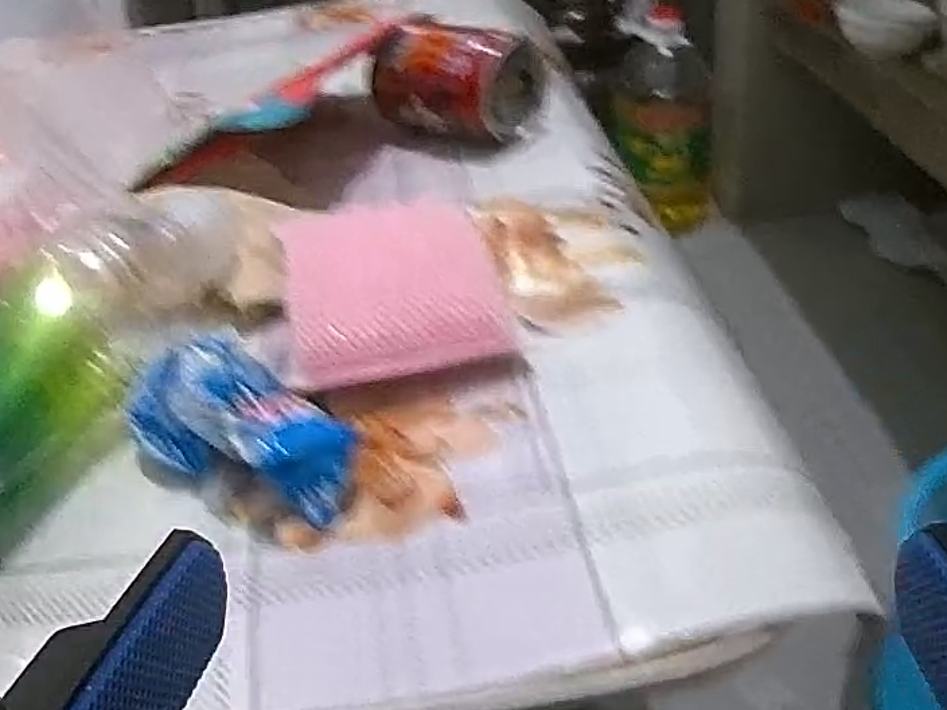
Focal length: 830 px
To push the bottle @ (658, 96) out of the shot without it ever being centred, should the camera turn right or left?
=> Left
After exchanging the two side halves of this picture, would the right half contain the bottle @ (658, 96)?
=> No
